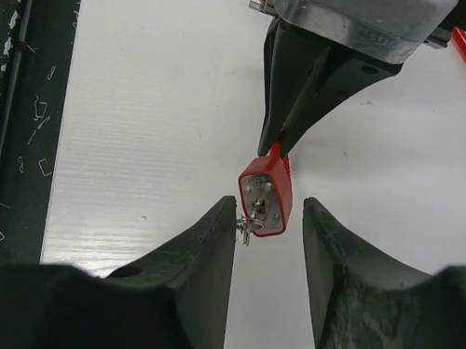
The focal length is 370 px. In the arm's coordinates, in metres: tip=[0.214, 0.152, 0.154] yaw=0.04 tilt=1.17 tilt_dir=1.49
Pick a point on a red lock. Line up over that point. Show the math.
Red lock: pixel (264, 184)
Going straight down, the gripper lands at: (255, 215)
Offset right in the picture ~ 0.003 m
Offset up in the picture ~ 0.014 m
Picture right, in the arm's axes = (cos(yaw), sin(yaw)) = (cos(0.04), sin(0.04)) = (0.999, 0.040)
Picture up, in the arm's axes = (-sin(yaw), cos(yaw)) = (-0.040, 0.999)
Move = offset right * picture right + offset up * picture up = 0.003 * (0.999, 0.040) + 0.014 * (-0.040, 0.999) = (0.002, 0.014) m
New position = tip + move = (0.214, 0.152) + (0.002, 0.014) = (0.216, 0.166) m
Distance to move = sqrt(0.002**2 + 0.014**2) = 0.014 m
Lined up to begin with (within 0.02 m)? 0.014 < 0.02, so yes
